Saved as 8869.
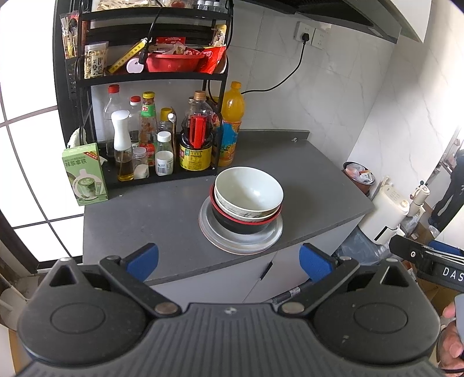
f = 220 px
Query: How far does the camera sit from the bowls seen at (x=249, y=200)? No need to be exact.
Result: ~54 cm
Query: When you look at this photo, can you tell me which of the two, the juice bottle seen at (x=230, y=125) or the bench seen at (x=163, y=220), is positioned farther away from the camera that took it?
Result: The juice bottle
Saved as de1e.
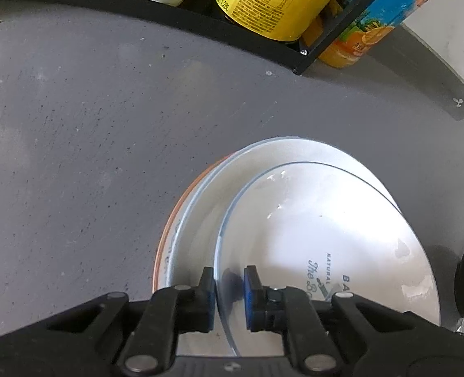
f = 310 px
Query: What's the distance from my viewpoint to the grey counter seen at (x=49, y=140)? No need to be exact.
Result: ~18 cm
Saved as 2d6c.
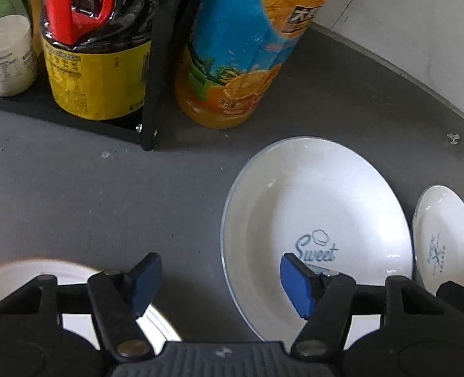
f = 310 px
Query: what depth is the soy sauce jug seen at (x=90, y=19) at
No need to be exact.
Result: ~15 cm
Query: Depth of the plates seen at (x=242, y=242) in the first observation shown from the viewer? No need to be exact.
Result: ~47 cm
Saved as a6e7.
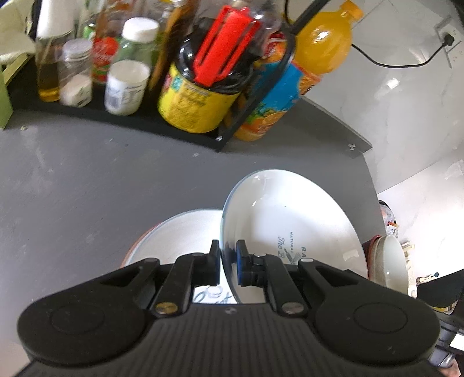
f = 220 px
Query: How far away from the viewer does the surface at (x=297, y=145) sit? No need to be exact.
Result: ~45 cm
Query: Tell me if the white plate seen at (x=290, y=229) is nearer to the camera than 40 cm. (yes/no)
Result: Yes
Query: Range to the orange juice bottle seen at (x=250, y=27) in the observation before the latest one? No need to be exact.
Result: ~18 cm
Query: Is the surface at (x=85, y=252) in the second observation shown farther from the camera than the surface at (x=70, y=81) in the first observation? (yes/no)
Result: No
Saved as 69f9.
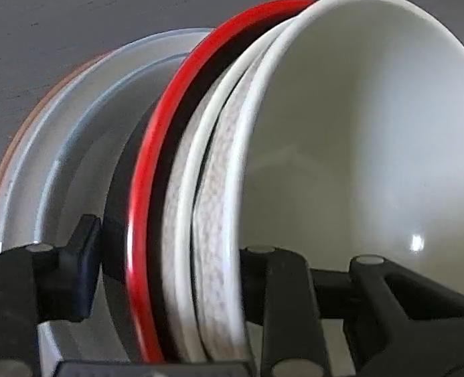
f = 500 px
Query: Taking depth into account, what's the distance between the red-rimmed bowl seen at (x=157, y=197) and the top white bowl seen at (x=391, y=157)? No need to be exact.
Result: ~12 cm
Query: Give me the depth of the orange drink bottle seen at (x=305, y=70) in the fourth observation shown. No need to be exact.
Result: ~23 cm
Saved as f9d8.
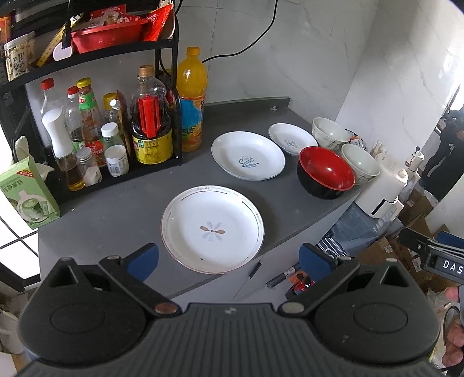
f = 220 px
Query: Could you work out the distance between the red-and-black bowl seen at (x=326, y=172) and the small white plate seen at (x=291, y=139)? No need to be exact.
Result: ~19 cm
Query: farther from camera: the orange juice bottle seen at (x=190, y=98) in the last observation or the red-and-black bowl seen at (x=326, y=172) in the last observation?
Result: The red-and-black bowl
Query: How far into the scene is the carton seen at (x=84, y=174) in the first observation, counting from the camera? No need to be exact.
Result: ~45 cm
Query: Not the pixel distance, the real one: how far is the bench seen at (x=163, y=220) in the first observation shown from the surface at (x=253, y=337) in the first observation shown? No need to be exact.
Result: ~52 cm
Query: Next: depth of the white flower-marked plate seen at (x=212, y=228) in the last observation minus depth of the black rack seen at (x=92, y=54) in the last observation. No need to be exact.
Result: ~17 cm
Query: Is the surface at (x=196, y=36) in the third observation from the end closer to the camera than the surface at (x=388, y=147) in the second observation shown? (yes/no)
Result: Yes
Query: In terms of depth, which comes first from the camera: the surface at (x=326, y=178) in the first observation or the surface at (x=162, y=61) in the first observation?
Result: The surface at (x=162, y=61) in the first observation
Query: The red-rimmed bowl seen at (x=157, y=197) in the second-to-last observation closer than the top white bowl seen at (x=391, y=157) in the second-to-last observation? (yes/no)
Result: Yes
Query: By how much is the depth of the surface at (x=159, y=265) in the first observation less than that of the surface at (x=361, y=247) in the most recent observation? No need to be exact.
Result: 48 cm
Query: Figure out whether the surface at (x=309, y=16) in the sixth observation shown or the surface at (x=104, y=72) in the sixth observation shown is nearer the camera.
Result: The surface at (x=104, y=72) in the sixth observation shown
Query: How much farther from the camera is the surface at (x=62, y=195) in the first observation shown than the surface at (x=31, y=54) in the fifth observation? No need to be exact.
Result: 52 cm
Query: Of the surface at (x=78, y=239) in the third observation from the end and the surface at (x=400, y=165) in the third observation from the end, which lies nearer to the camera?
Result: The surface at (x=78, y=239) in the third observation from the end
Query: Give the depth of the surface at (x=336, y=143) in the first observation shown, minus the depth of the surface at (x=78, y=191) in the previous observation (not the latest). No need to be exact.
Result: 106 cm
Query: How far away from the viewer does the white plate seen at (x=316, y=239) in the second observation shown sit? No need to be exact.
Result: ~20 cm
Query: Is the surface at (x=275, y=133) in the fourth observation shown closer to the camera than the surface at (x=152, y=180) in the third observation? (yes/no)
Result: No
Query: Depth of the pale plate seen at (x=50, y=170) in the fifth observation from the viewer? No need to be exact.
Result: ~17 cm
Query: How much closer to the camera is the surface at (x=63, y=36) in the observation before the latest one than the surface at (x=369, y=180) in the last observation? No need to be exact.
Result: 36 cm
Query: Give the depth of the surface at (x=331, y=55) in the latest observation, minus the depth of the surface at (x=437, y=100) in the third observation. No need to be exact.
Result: 41 cm
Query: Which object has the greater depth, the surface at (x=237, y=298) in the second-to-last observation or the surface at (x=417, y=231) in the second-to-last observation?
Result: The surface at (x=417, y=231) in the second-to-last observation
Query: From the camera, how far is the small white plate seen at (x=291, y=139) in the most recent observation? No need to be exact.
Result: ~72 cm
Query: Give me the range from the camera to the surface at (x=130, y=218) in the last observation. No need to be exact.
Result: ~43 cm
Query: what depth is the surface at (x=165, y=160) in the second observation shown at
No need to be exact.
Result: ~21 cm
